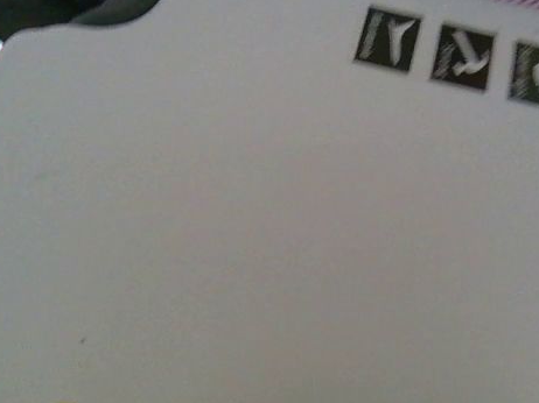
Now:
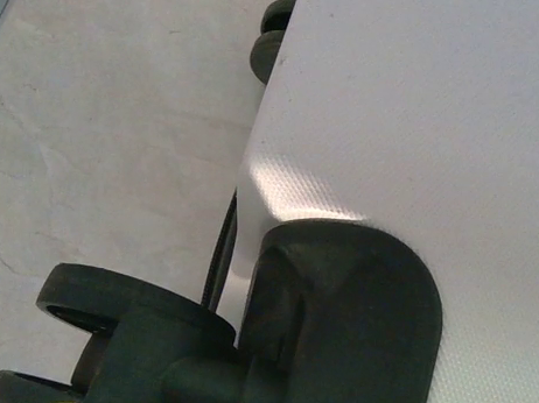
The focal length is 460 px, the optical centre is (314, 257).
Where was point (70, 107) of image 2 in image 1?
out of view
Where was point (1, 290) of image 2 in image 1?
out of view
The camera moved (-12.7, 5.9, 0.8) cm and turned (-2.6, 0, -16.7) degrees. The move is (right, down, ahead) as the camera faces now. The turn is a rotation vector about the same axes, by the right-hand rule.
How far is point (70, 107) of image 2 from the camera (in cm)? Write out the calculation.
In image 1: out of view, so can't triangulate
Depth by eye ≈ 35.2 cm
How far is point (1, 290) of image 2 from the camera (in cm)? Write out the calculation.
In image 1: out of view, so can't triangulate
Depth by eye ≈ 31.2 cm
